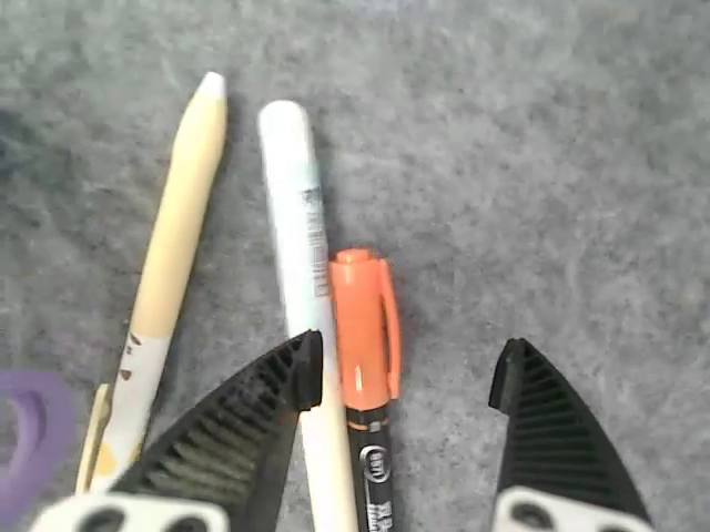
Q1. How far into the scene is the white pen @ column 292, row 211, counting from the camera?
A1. roughly 12.8 cm

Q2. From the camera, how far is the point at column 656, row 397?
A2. roughly 14.0 cm

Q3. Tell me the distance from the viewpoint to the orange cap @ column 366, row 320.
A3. roughly 12.8 cm

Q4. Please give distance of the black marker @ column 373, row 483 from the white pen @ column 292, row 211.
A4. roughly 7.6 cm

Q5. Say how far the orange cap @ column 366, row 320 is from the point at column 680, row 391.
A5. roughly 9.1 cm

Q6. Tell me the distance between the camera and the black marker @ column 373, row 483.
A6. roughly 13.5 cm

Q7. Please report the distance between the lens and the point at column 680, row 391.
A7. roughly 14.0 cm

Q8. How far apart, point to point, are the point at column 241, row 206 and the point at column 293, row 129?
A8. roughly 2.6 cm

